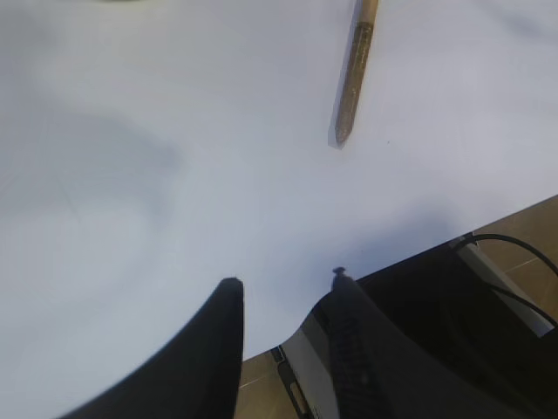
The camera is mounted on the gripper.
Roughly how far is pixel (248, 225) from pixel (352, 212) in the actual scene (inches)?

3.4 in.

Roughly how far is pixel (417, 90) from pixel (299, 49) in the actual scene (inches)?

4.0 in.

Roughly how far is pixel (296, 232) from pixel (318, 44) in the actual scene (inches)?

5.9 in.

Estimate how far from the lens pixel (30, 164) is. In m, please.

0.326 m.

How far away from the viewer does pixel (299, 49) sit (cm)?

33.9 cm.

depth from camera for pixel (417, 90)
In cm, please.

35.2 cm.

